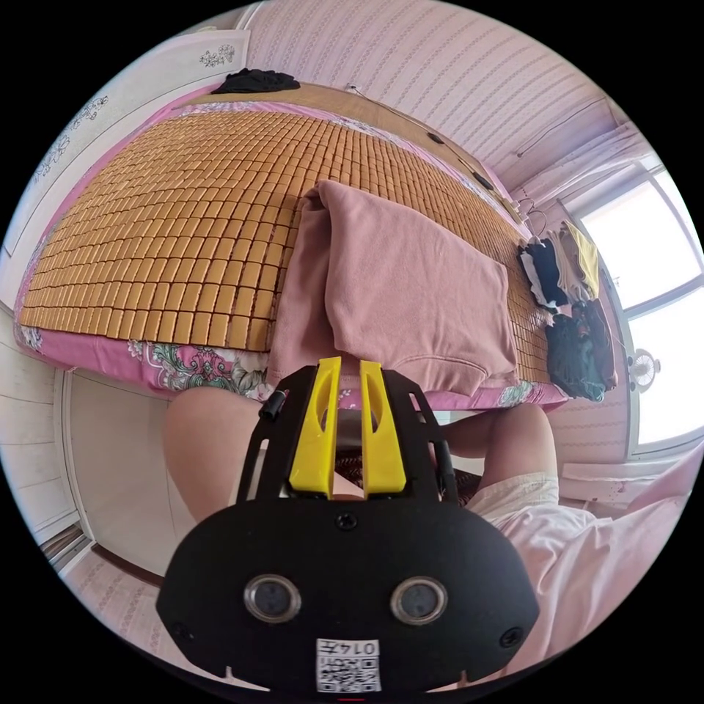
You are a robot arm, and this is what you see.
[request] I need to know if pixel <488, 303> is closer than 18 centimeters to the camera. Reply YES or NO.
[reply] NO
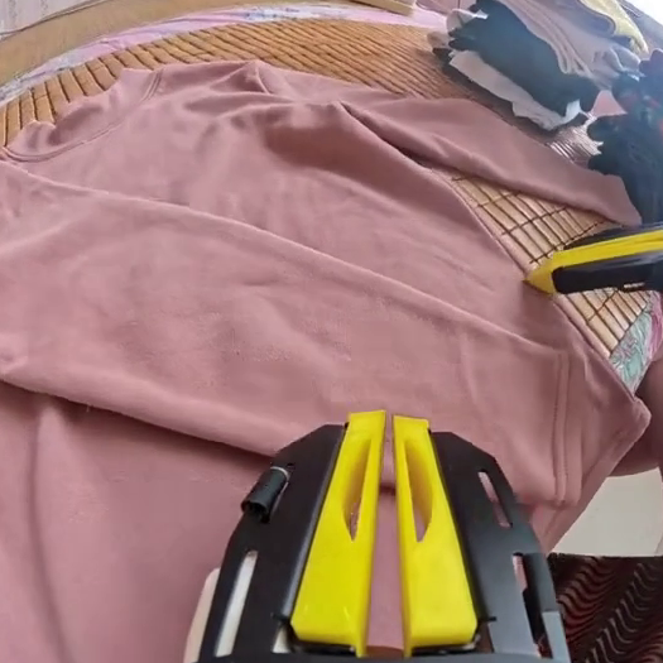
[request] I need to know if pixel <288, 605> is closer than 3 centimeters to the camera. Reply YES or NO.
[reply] NO
